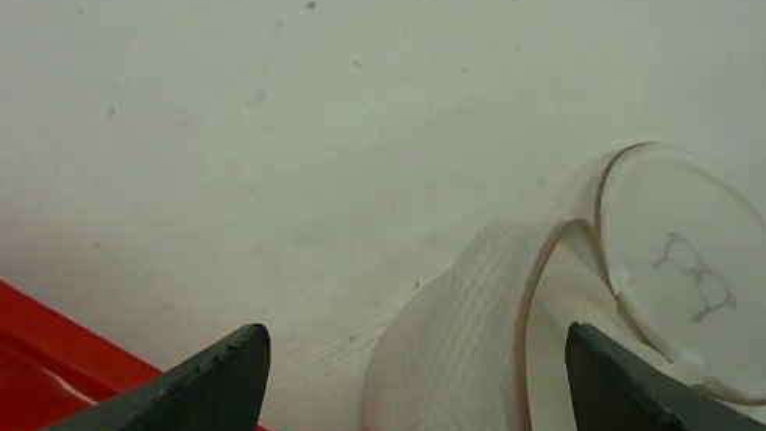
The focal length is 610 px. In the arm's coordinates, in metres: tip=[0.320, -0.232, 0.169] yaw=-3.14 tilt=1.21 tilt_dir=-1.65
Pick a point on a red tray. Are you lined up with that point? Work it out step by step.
Red tray: at (17, 347)
Spot straight below the gripper: (361, 396)
Offset right in the image ≈ -0.123 m
Offset up in the image ≈ 0.005 m
Image right, in the arm's axes = (cos(yaw), sin(yaw)) = (cos(-3.14), sin(-3.14)) = (-1.000, -0.002)
Image up, in the arm's axes = (-sin(yaw), cos(yaw)) = (0.002, -1.000)
Move = offset right · image right + offset up · image up = -0.123 · (-1.000, -0.002) + 0.005 · (0.002, -1.000) = (0.123, -0.005) m
New position = tip + move = (0.320, -0.232) + (0.123, -0.005) = (0.443, -0.237) m
Distance to move = √(0.123² + (-0.005)²) = 0.123 m
Lined up (within 0.02 m)? 0.123 ≥ 0.02, so no
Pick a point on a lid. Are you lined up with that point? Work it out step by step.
Lid: at (715, 289)
Spot straight below the gripper: (361, 396)
Offset right in the image ≈ 0.207 m
Offset up in the image ≈ 0.067 m
Image right, in the arm's axes = (cos(yaw), sin(yaw)) = (cos(-3.14), sin(-3.14)) = (-1.000, -0.002)
Image up, in the arm's axes = (-sin(yaw), cos(yaw)) = (0.002, -1.000)
Move = offset right · image right + offset up · image up = 0.207 · (-1.000, -0.002) + 0.067 · (0.002, -1.000) = (-0.207, -0.067) m
New position = tip + move = (0.320, -0.232) + (-0.207, -0.067) = (0.113, -0.299) m
Distance to move = √((-0.207)² + (-0.067)²) = 0.218 m
Lined up (within 0.02 m)? 0.218 ≥ 0.02, so no
